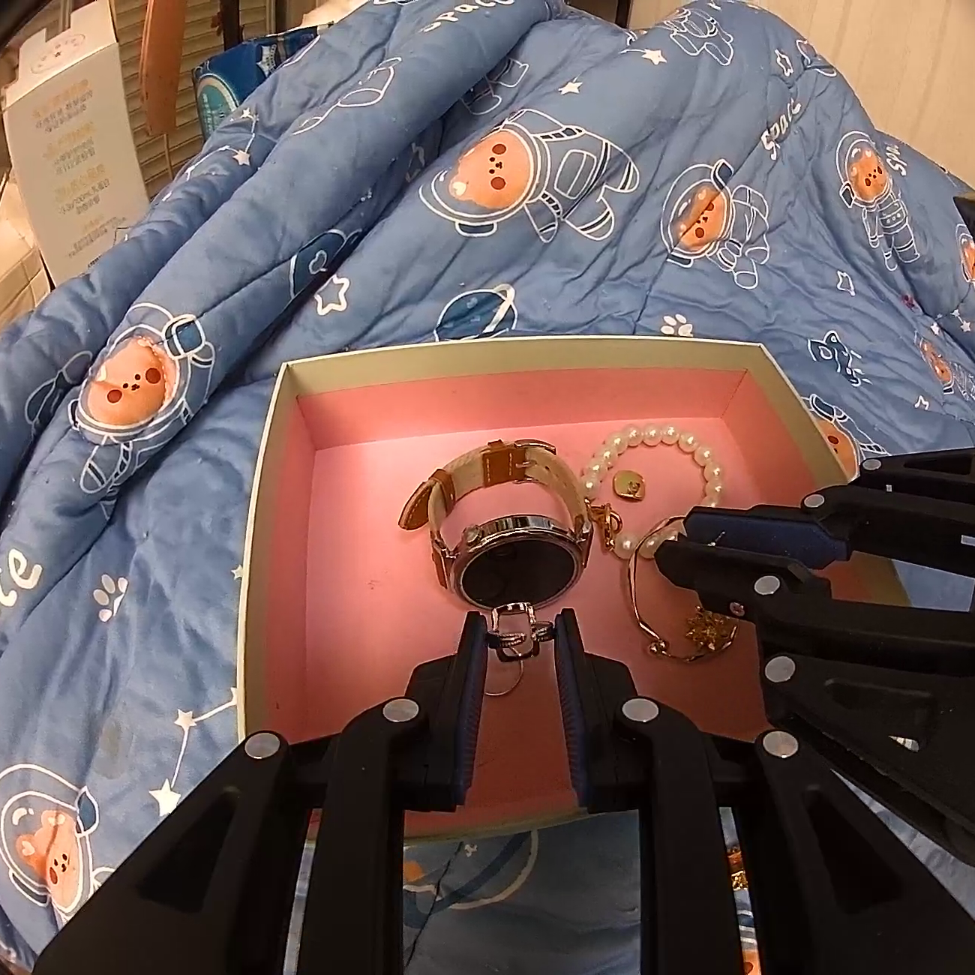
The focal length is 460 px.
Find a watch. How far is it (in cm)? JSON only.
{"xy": [517, 556], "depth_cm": 13.2}
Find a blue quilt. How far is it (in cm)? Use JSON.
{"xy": [447, 170], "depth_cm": 18.8}
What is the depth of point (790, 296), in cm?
27.6
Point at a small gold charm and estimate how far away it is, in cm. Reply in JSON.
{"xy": [630, 485], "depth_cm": 18.4}
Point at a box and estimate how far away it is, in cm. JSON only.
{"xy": [343, 601], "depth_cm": 14.9}
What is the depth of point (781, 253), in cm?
26.9
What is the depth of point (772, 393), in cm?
17.5
